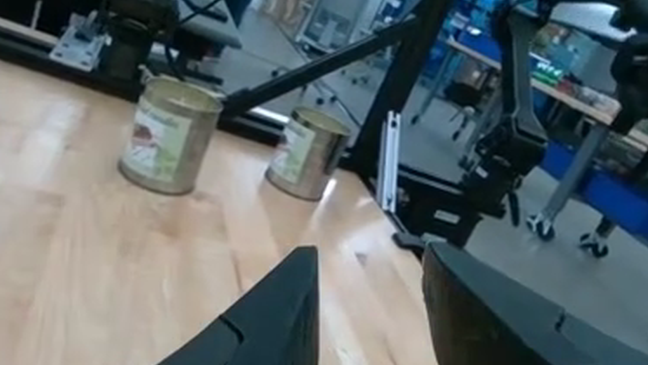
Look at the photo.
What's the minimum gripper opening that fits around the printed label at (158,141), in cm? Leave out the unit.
5.0
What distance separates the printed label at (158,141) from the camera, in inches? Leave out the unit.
20.0
